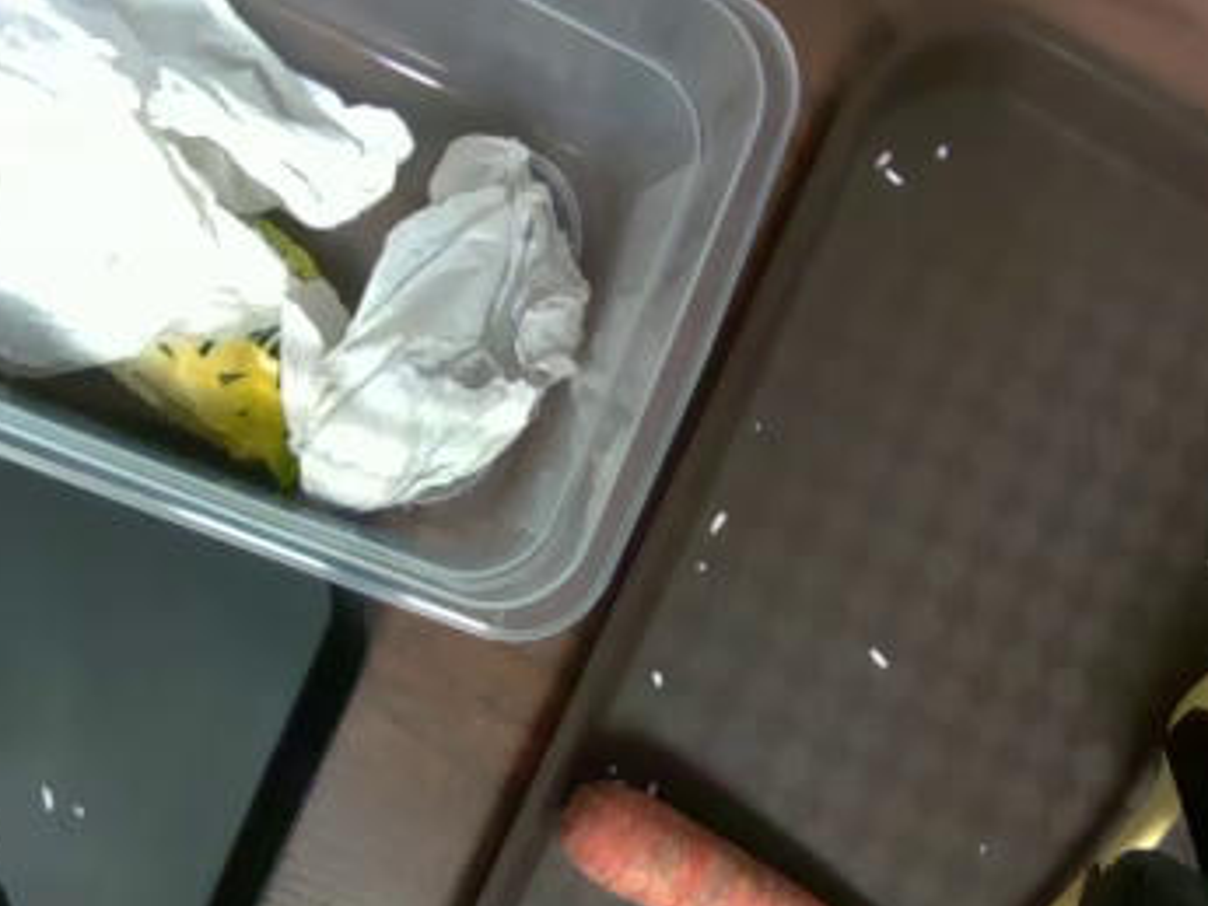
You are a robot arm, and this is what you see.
I need the width of the white tissue at [411, 397]. I need it in centimeters. Answer: 4.9 cm
What depth does the camera see the dark brown serving tray at [1129, 432] at? I need it in centimeters. Answer: 33.5 cm
What size is the white tissue at [411, 397] along its longest edge? I need it in centimeters. Answer: 8.9 cm
please estimate depth for the white tissue at [411, 397]
I need it in centimeters. Answer: 26.0 cm
